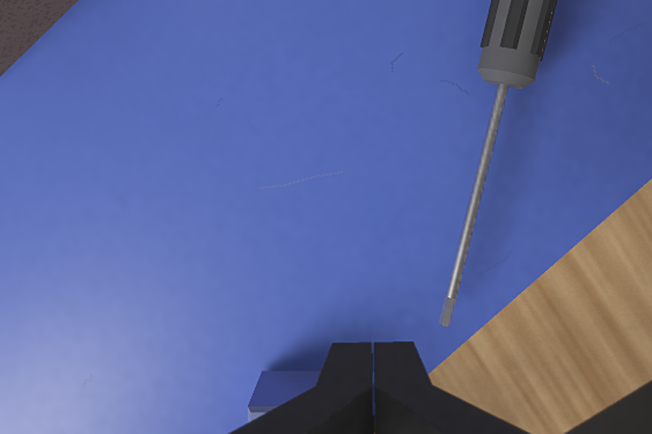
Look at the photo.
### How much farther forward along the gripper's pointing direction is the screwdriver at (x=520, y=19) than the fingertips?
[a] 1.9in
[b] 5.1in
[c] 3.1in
[a]

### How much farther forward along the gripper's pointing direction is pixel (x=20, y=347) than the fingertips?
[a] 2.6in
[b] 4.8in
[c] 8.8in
[a]

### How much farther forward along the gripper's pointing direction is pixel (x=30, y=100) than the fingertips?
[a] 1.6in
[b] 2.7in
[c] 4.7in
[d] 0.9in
[b]

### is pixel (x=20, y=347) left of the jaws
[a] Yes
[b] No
[a]

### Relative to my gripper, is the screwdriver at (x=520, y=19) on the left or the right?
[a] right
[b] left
[a]

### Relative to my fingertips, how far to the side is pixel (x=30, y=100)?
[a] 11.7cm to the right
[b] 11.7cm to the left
[b]

